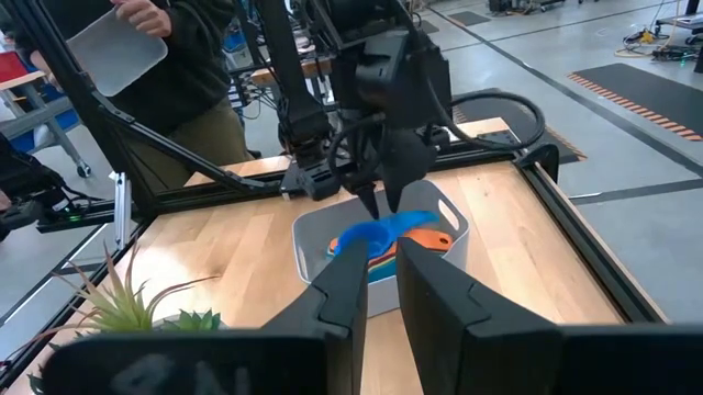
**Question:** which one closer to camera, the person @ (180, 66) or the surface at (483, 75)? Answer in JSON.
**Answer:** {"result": "person @ (180, 66)"}

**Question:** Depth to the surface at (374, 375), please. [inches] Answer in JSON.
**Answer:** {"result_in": 13.9}

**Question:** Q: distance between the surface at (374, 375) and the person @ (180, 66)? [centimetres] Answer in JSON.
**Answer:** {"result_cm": 80.1}

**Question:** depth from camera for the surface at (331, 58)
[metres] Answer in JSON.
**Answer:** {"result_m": 0.334}

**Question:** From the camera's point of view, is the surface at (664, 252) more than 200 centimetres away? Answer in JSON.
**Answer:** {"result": false}

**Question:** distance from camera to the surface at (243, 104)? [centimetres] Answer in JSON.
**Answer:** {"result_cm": 203.0}

